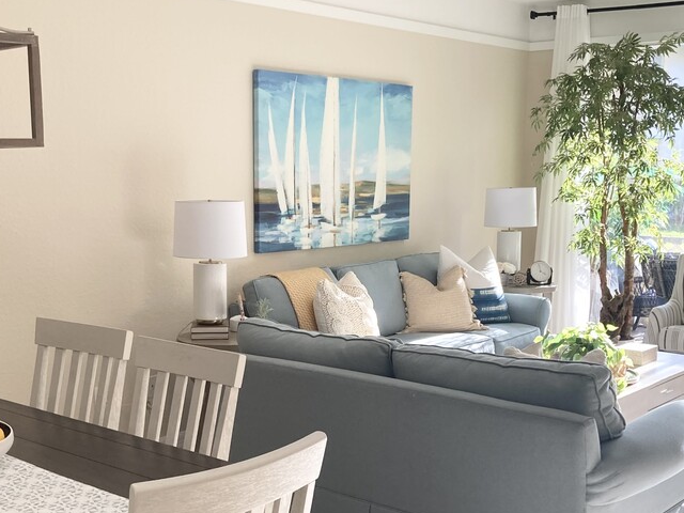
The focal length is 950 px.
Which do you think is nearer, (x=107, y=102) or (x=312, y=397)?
(x=312, y=397)

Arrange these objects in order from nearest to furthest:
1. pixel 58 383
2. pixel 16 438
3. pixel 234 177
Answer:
pixel 16 438 < pixel 58 383 < pixel 234 177

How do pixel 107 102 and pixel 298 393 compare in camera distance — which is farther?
pixel 107 102

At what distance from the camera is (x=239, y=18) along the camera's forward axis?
527 centimetres

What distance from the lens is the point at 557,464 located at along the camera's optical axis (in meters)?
2.86

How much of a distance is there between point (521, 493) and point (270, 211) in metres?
2.95

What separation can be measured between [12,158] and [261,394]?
1.63m

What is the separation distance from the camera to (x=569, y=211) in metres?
7.47

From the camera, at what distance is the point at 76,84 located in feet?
14.5

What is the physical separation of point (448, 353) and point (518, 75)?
495 centimetres

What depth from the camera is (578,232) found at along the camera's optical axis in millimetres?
6533

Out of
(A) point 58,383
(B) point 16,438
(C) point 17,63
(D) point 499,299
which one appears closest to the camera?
(B) point 16,438

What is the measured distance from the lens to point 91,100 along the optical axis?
4502 mm

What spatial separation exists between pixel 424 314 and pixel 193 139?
180 centimetres

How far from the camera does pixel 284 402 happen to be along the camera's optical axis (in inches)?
137

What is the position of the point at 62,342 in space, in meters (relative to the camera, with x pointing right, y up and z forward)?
(-0.87, -0.27, 2.92)

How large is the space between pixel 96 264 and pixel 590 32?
461 centimetres

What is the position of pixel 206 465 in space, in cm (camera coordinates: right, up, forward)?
(-32, -50, 224)

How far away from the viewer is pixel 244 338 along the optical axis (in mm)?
3743

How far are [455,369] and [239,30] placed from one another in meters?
2.83

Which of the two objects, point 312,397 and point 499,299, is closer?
point 312,397

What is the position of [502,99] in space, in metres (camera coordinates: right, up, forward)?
(1.24, 1.20, 7.53)

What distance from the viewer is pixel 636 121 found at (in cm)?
615
